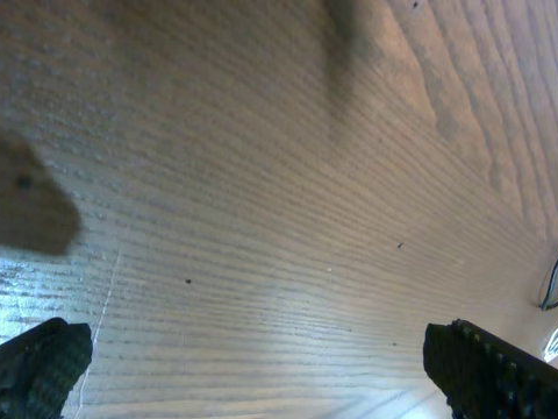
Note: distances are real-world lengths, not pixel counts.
(1) Between the spot at pixel (293,363) and the spot at pixel (448,370), what's the distance? Roughly is fine.
Solution: 14 centimeters.
(2) Depth check: which is nearer the camera, the spot at pixel (426,68) or the spot at pixel (47,296)?
Solution: The spot at pixel (47,296).
(3) From this vantage point, how far off is the spot at pixel (448,370)? Roughly is fine.
Solution: 9 centimeters.
